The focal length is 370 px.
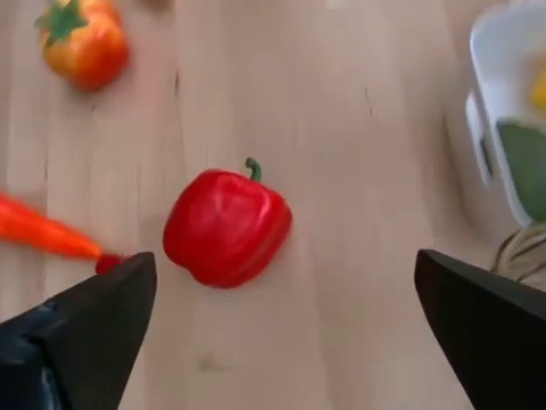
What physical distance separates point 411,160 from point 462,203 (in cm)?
4.9

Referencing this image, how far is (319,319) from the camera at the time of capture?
0.919 ft

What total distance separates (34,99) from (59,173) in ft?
0.304

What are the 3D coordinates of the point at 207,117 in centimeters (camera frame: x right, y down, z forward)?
(-5.9, -7.8, 33.0)

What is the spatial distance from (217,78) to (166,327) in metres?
0.223

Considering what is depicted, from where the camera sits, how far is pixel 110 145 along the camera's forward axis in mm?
340

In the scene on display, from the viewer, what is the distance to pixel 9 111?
0.369m

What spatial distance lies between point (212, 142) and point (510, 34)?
0.227 m

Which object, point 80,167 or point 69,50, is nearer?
point 69,50

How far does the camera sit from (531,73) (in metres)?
0.280

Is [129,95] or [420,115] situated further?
[129,95]

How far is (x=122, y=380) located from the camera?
0.276ft

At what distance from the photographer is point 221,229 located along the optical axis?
234 mm

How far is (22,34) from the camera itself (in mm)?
390

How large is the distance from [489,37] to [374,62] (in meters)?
0.093

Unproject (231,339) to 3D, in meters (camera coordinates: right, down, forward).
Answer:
(-0.033, 0.105, 0.287)

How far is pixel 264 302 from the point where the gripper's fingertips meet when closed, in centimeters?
18.8

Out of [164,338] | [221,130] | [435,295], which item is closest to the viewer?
[435,295]

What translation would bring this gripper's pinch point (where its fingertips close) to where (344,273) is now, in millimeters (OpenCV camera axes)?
(49, 34, 175)

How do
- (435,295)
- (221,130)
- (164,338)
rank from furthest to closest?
(221,130), (164,338), (435,295)

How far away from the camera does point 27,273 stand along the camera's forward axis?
32.5cm

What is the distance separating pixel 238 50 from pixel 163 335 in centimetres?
25.9

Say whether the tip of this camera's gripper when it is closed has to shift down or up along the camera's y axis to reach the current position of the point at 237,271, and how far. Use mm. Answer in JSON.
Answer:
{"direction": "down", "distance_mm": 25}

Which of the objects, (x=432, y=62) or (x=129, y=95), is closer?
(x=432, y=62)

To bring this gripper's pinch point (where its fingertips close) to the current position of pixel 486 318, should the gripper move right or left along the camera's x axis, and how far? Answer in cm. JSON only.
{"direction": "right", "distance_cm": 4.2}

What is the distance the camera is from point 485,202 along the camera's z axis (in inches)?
9.54

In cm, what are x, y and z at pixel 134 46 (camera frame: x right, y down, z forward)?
(-13.8, -15.9, 36.1)
